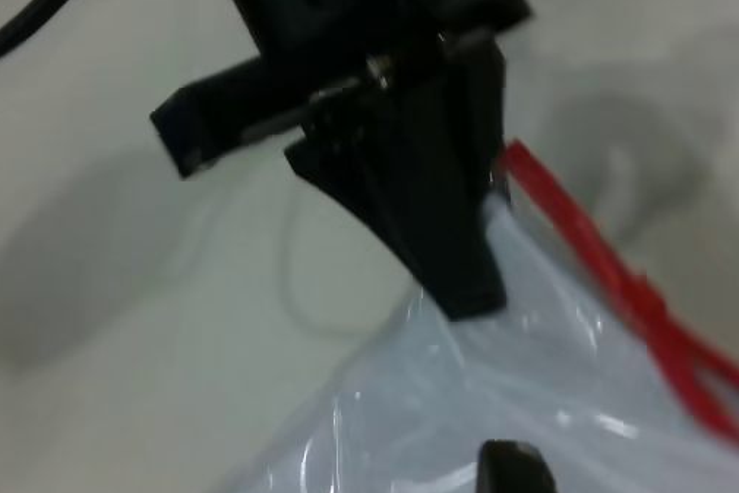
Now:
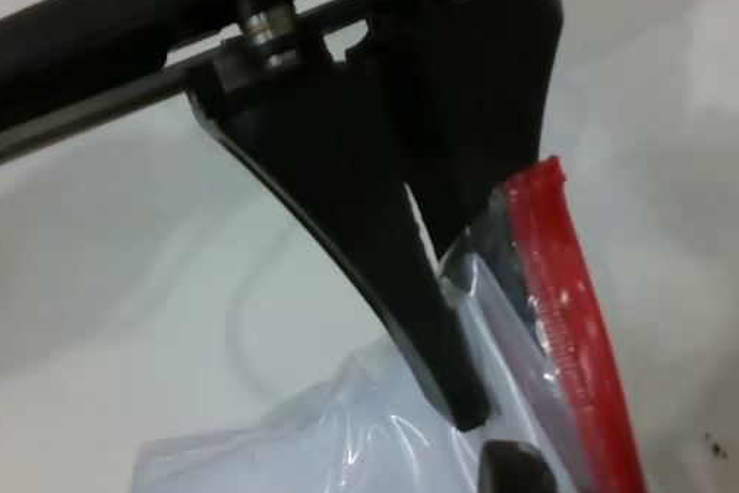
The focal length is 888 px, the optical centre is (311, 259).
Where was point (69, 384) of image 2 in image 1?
[123, 409]
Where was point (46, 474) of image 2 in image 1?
[111, 487]
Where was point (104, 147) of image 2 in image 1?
[130, 202]
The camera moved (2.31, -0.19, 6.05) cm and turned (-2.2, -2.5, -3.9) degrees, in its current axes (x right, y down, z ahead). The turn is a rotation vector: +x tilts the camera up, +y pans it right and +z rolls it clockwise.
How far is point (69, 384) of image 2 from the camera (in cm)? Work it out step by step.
Same point in image 1: (123, 409)
Lens distortion: small
Corrected for the turn = (123, 409) rotated by (2.2, 2.5, 3.9) degrees = (156, 361)
Parallax in x = 156 - 69 = 87 px
Pixels from centre = 156 - 311 = -155 px
Depth = (focal length * move right - pixels from centre * move ahead) / parallax = (888 * 2.31 - (-155) * 6.05) / 87 = (2051.28 - (-937.75)) / 87 = 2989.03 / 87 = 34.4 cm
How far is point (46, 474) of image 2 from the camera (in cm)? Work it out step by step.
Same point in image 1: (111, 487)
Lens distortion: small
Corrected for the turn = (111, 487) rotated by (2.2, 2.5, 3.9) degrees = (139, 437)
Parallax in x = 139 - 46 = 93 px
Pixels from centre = 139 - 311 = -172 px
Depth = (focal length * move right - pixels from centre * move ahead) / parallax = (888 * 2.31 - (-172) * 6.05) / 93 = (2051.28 - (-1040.6)) / 93 = 3091.88 / 93 = 33.2 cm
